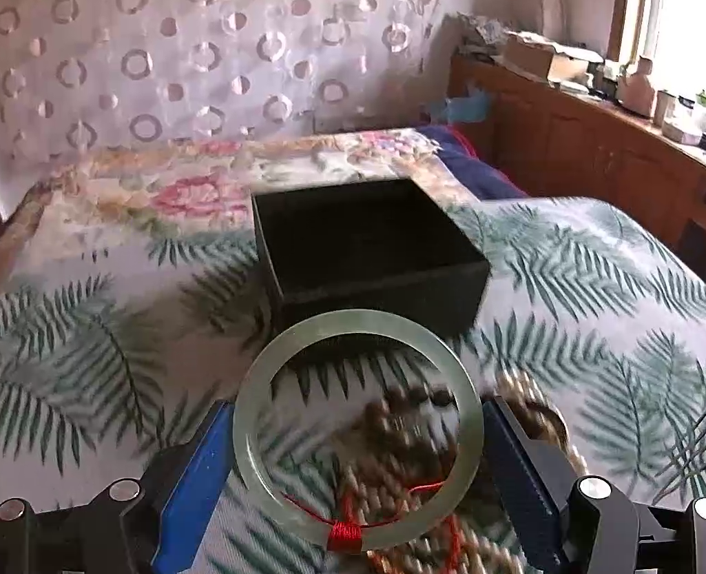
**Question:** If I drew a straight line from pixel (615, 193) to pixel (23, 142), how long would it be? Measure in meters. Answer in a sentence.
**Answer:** The estimated distance from pixel (23, 142) to pixel (615, 193) is 2.58 meters.

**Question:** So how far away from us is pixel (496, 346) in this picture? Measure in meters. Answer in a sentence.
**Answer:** The distance between the lens and pixel (496, 346) is 0.27 meters.

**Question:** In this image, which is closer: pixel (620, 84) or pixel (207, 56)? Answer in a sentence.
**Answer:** Between pixel (620, 84) and pixel (207, 56), the one more in the foreground is pixel (620, 84).

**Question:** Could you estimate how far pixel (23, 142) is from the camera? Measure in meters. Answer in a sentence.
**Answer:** Judging by eye, pixel (23, 142) is 1.51 meters from the camera.

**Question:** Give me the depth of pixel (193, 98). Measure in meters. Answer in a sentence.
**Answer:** Relative to the camera, pixel (193, 98) sits at a depth of 1.75 meters.

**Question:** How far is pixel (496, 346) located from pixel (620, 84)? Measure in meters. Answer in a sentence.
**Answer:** The actual distance between pixel (496, 346) and pixel (620, 84) is close to 1.72 meters.

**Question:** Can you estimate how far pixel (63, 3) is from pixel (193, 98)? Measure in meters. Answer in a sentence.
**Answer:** A string stretched from pixel (193, 98) to pixel (63, 3) would measure 0.84 meters.

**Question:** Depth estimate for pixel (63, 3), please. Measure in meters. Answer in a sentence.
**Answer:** The camera depth at pixel (63, 3) is 1.23 meters.

